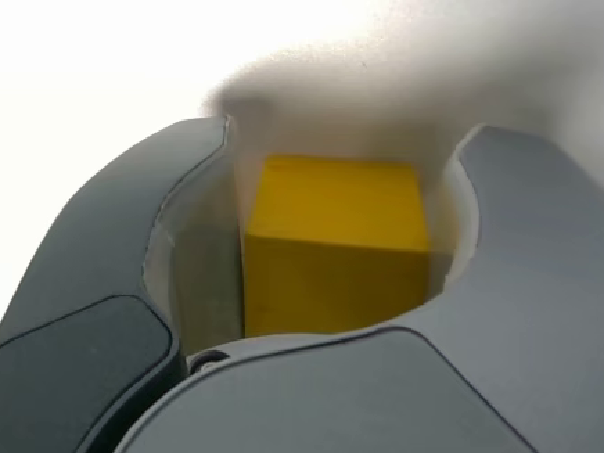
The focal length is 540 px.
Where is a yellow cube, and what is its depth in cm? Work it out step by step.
Position in the image: (337, 234)
Opposite edges: (245, 246), (427, 246)
Span in the image = 427 - 245 = 182 px
Physical span ~ 3.9 cm
Depth = focal length * physical span / span in the image = 540 * 3.9 / 182 = 11.6 cm
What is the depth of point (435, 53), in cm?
12.9
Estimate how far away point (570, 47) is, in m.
0.122
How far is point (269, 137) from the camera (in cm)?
15.0
